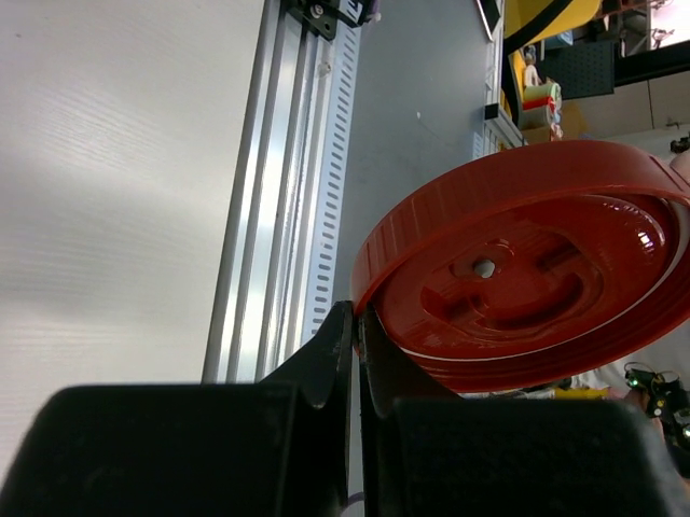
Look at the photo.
### In terms of depth, which comes first from the camera: the spot at pixel (442,183) or the spot at pixel (147,357)?
The spot at pixel (442,183)

### Find the distance between the spot at pixel (564,83) and the spot at pixel (442,183).
456.9 centimetres

### In the actual world, the spot at pixel (123,65) is how far from the spot at pixel (101,269)?
13.7 centimetres

### in the picture how much farther away the spot at pixel (564,83) is than the spot at pixel (543,134)
170.6 centimetres

### Work out how far the spot at pixel (101,269) is from the camera's viewpoint.
26.7 centimetres

### Answer this for the image: the spot at pixel (490,43) closer to the camera than the spot at pixel (123,65)? (Y/N)
N

### If you stretched a string from the spot at pixel (147,357) straight to the spot at pixel (490,43), how long would it be?
84.6 centimetres

